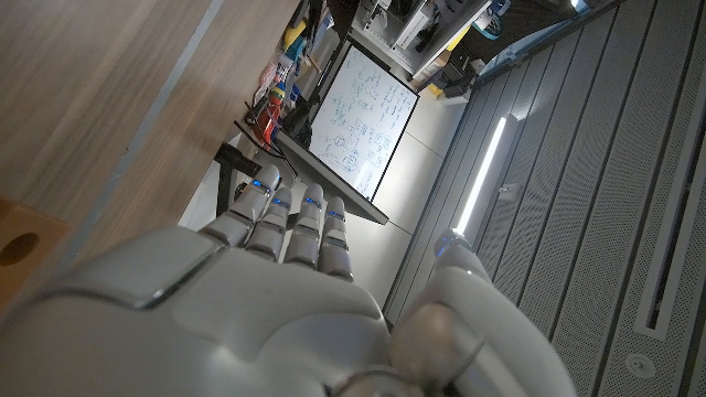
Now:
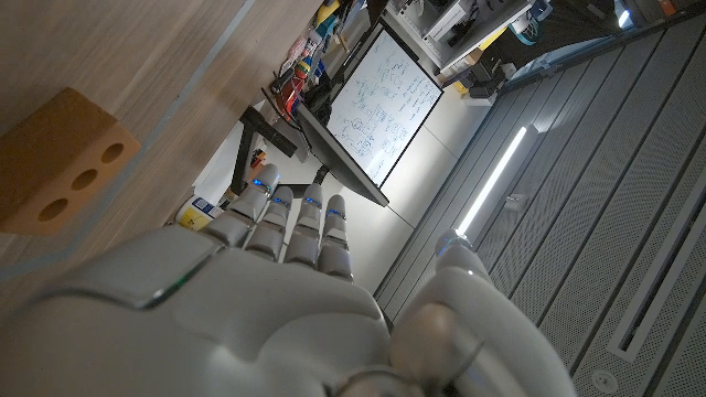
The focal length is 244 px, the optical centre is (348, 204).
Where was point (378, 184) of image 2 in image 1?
[370, 197]
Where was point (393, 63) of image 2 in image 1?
[366, 76]
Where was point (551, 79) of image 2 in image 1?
[519, 68]
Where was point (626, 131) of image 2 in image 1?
[602, 106]
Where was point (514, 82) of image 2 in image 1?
[485, 76]
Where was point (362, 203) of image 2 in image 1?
[356, 219]
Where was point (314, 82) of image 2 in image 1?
[291, 106]
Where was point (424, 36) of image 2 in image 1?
[392, 46]
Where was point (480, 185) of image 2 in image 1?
[470, 181]
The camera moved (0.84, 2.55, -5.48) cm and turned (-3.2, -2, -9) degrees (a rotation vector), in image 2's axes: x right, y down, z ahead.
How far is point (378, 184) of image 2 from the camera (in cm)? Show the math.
Match in image 1: (370, 197)
Lens distortion: small
Corrected for the turn = (370, 197) rotated by (3.2, 2, 9) degrees = (381, 188)
Parallax in y = 188 - 184 = 4 px, too small to triangulate
Depth ≈ 222.7 cm
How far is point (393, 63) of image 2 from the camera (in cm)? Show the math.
Match in image 1: (366, 76)
Lens distortion: small, but non-square pixels can throw off triangulation
Depth ≈ 211.4 cm
